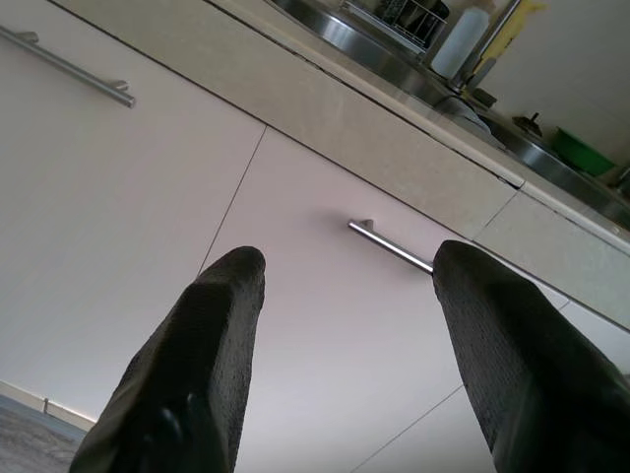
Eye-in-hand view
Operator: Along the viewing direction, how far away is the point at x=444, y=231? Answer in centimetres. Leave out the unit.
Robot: 41.3
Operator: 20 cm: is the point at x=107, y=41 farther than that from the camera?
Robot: yes
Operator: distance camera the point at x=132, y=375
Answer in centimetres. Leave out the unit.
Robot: 6.3
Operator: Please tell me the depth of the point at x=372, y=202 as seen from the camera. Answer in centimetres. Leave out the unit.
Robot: 41.0
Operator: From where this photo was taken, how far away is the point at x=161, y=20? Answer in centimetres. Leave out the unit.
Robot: 35.0
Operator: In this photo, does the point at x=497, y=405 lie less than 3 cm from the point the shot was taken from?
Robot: no
